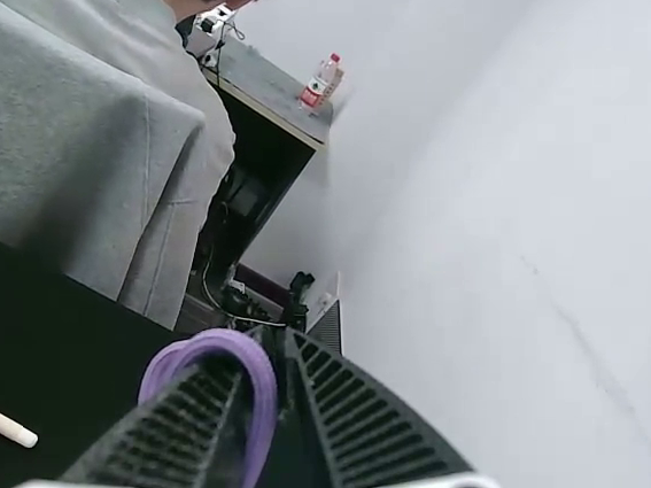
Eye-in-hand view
[request] From where this photo was taken, how far away is the spot at (39, 315)?
a: 0.5 metres
b: 0.8 metres
[reply] a: 0.5 metres
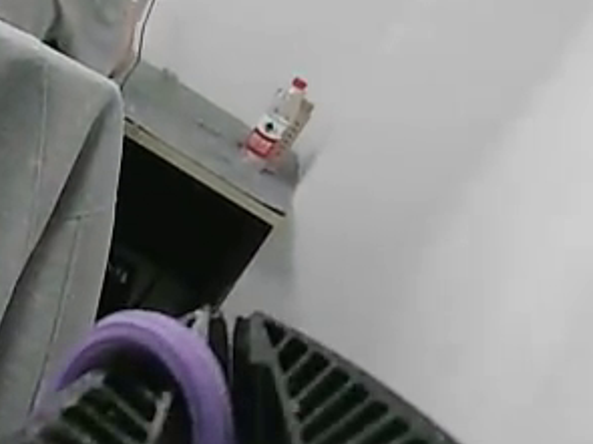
[request] From where this photo was taken, how far away is the spot at (242, 15)?
a: 6.0 metres
b: 3.8 metres
c: 2.3 metres
[reply] c: 2.3 metres
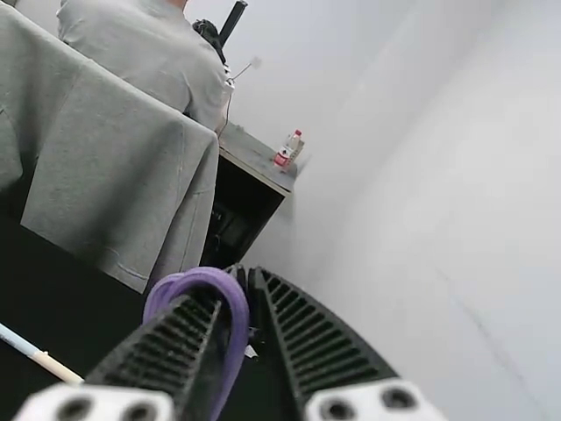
[request] From where this photo was taken, how far away is the spot at (352, 183)?
a: 1.9 metres
b: 3.1 metres
c: 4.9 metres
d: 7.8 metres
[reply] a: 1.9 metres
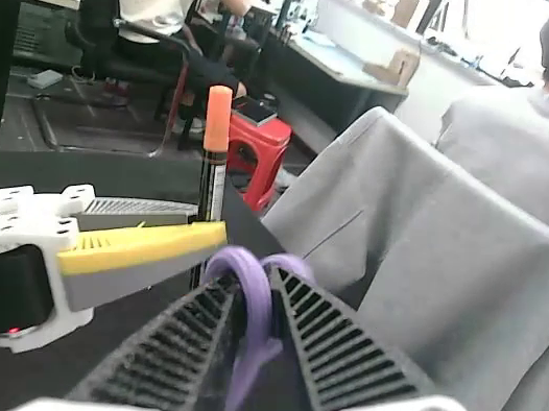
[request] From where this photo was taken, how far away is the spot at (471, 333)?
a: 0.5 metres
b: 0.2 metres
c: 0.3 metres
d: 0.7 metres
[reply] d: 0.7 metres
